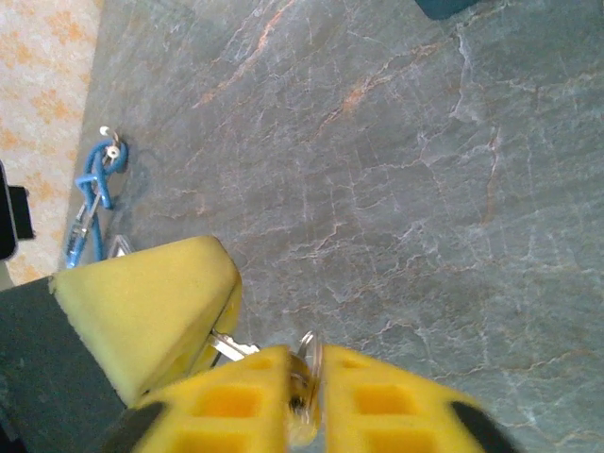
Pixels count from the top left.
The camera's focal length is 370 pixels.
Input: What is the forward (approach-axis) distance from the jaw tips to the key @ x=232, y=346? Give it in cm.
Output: The key @ x=232, y=346: 1.7cm.
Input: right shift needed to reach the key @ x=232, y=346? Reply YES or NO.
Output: NO
